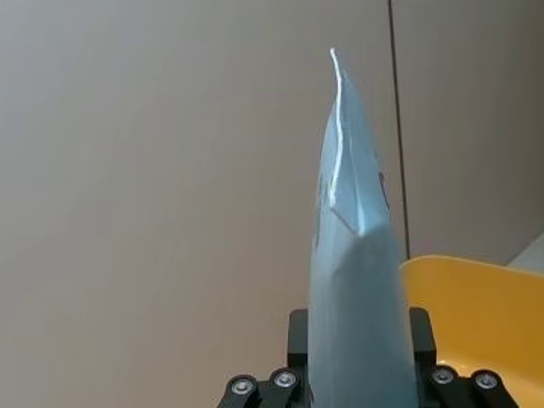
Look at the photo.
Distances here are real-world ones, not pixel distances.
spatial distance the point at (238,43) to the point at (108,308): 193 mm
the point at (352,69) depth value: 500 mm
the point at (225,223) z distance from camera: 429 mm
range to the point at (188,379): 426 mm
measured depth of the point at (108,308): 374 mm
